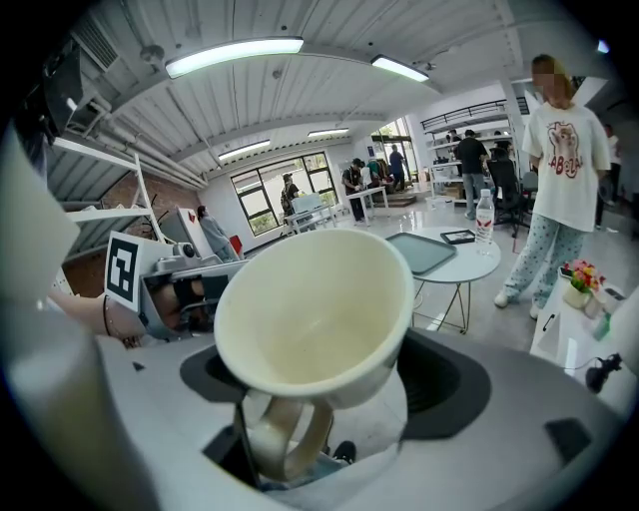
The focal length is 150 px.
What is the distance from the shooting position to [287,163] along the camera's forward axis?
180.76 inches

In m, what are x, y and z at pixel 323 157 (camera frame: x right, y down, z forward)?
(-0.013, -3.542, 4.923)

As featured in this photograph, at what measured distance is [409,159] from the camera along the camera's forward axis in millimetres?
5147

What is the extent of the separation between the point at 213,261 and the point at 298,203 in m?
1.631

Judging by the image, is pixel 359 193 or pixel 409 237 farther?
pixel 359 193

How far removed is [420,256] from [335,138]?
5910mm

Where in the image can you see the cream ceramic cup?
(315,308)

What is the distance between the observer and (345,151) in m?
4.991

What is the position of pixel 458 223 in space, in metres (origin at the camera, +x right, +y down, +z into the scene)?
(2.279, -0.537, 2.035)

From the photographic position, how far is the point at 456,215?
228.8 centimetres

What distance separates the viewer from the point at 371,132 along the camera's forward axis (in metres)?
4.026

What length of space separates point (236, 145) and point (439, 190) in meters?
5.010

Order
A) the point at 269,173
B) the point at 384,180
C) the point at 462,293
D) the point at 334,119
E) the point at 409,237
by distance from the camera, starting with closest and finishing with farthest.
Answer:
the point at 409,237
the point at 462,293
the point at 334,119
the point at 269,173
the point at 384,180

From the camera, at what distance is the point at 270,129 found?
248.4 centimetres

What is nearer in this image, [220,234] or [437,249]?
[437,249]

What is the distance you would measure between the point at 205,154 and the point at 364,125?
15.224ft

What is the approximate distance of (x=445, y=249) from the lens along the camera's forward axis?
0.508 meters

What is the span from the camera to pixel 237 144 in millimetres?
2834
